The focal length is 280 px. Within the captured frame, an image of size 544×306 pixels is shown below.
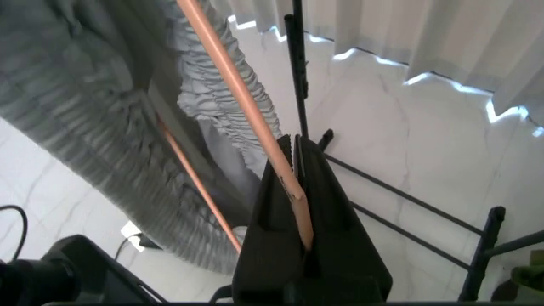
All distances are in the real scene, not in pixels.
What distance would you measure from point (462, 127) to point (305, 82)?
887 mm

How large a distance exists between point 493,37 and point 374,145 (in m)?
0.634

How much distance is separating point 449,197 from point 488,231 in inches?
6.72

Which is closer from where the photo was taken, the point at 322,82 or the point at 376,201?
the point at 376,201

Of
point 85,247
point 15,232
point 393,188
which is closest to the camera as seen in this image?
point 85,247

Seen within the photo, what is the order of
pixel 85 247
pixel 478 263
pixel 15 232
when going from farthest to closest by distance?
pixel 15 232, pixel 478 263, pixel 85 247

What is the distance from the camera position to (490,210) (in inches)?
42.17

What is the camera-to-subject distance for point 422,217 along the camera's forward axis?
1097 millimetres

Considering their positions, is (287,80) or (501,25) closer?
(501,25)

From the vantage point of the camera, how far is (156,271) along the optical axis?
3.815 ft

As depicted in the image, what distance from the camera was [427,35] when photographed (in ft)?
4.037

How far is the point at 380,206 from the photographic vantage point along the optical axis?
3.762 ft

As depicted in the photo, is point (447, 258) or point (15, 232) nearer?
point (447, 258)

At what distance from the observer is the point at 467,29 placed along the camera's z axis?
1.157 metres

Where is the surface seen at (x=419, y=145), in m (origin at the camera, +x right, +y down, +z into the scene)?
(0.674, -0.034, 1.245)

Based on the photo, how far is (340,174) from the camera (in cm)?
123.5

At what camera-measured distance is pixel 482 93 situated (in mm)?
1317

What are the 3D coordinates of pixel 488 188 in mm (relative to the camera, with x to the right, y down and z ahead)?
(884, 142, 1111)

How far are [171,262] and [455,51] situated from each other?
5.174 feet

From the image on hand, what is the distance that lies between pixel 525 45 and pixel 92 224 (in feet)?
6.642

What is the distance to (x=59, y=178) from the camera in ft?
4.858

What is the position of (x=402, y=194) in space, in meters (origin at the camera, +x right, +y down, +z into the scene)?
(0.551, 0.171, 1.150)

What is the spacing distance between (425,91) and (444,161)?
39.6 centimetres
